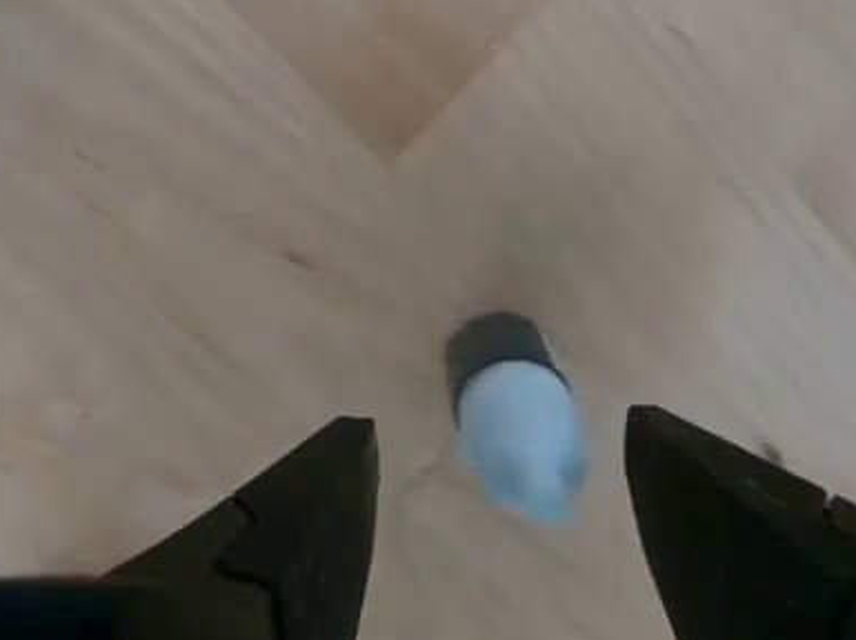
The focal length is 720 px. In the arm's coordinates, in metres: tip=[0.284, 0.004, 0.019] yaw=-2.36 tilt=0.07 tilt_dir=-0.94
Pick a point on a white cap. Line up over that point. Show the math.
White cap: at (514, 434)
Spot straight below the gripper: (496, 407)
Gap right in the image ≈ 0.003 m
Gap up in the image ≈ -0.004 m
Image right, in the arm's axes = (cos(yaw), sin(yaw)) = (cos(-2.36), sin(-2.36)) = (-0.710, -0.704)
Image up, in the arm's axes = (-sin(yaw), cos(yaw)) = (0.704, -0.710)
Move = gap right × image right + gap up × image up = 0.003 × (-0.710, -0.704) + (-0.004) × (0.704, -0.710) = (-0.005, 0.001) m
Target = tip + move = (0.284, 0.004) + (-0.005, 0.001) = (0.279, 0.005) m
Distance to move = √((-0.005)² + 0.001²) = 0.005 m
Already lined up (within 0.02 m)? 0.005 < 0.02, so yes
